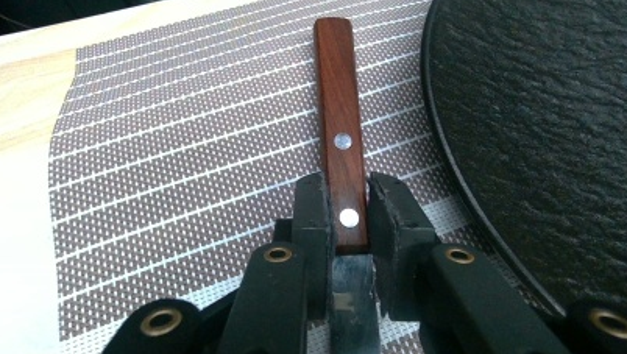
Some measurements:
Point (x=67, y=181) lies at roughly 4.6 inches from the camera.
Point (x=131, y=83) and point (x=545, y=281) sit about 6.5 inches from each other.
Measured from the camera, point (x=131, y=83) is 5.8 inches away.
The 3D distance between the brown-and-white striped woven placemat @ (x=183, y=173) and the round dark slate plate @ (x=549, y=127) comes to 5.0 inches.
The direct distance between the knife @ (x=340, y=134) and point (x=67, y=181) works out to 3.7 inches.
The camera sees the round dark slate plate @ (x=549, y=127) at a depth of 4.5 inches.
